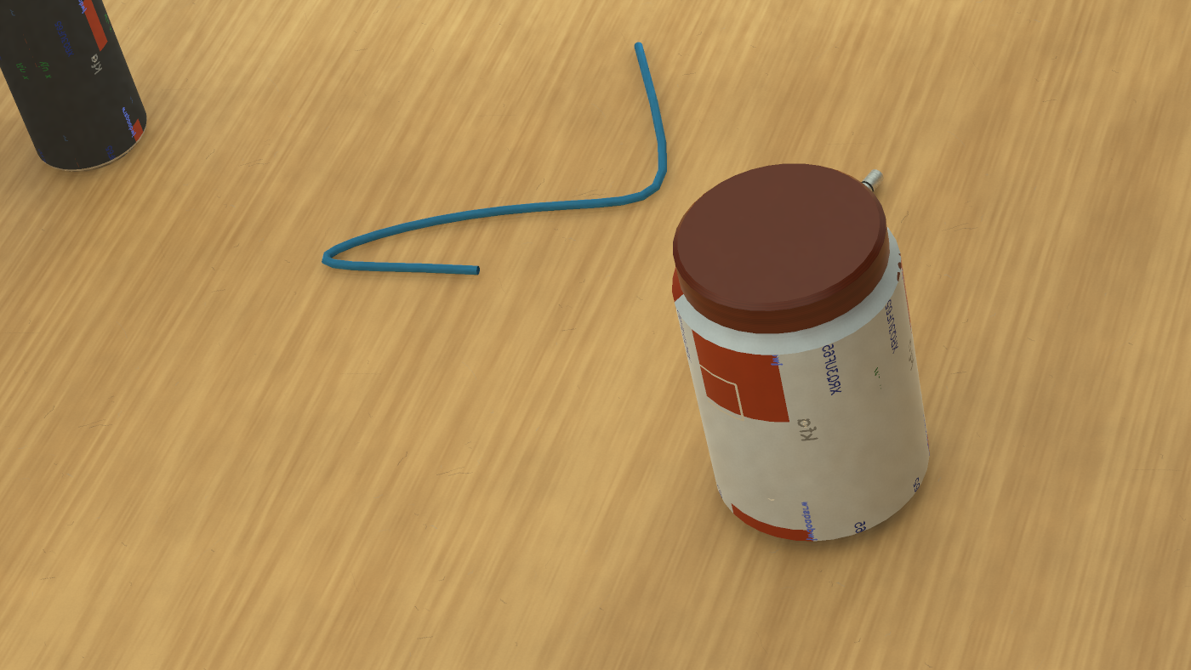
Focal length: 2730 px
Which one's further back, the spot at (824, 341) or the spot at (263, 445)? Reply in plain English.
Answer: Of the spot at (824, 341) and the spot at (263, 445), the one with the larger depth is the spot at (263, 445).
what is distance of the jar @ (800, 351) to the camera
Use m. Reply in plain English.
Answer: The camera sees the jar @ (800, 351) at a depth of 0.933 m.
Give me the range from the camera to the spot at (578, 549). Use m. Reply in plain English.
Answer: The spot at (578, 549) appears at a camera distance of 1.028 m.
quick check: the spot at (937, 71) or the spot at (816, 373) closer to cam? Reply in plain English.
Answer: Between the spot at (937, 71) and the spot at (816, 373), the one more in the foreground is the spot at (816, 373).
distance camera the spot at (348, 63)
Use m. Reply in plain English.
Answer: In camera coordinates, the spot at (348, 63) has a depth of 1.271 m.
